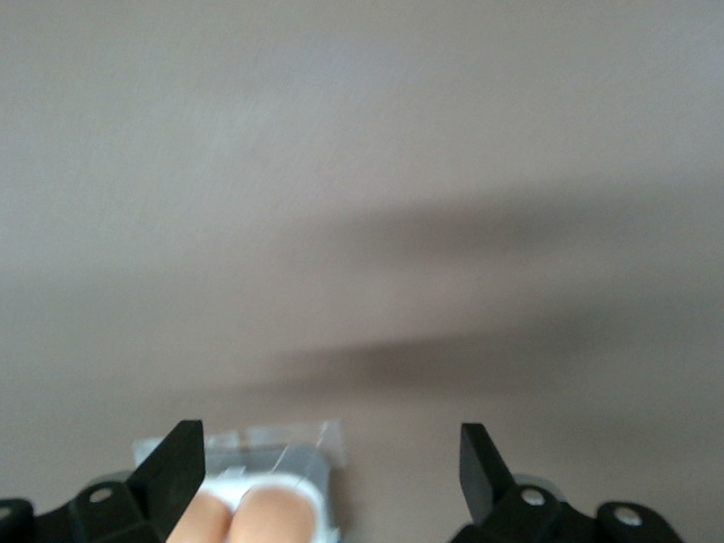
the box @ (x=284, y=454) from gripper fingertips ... 0.107 m
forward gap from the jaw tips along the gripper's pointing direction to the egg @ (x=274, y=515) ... 0.045 m
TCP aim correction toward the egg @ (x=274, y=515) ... left: 0.034 m, then down: 0.066 m
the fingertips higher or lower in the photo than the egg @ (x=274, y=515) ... higher
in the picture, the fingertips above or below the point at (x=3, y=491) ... above
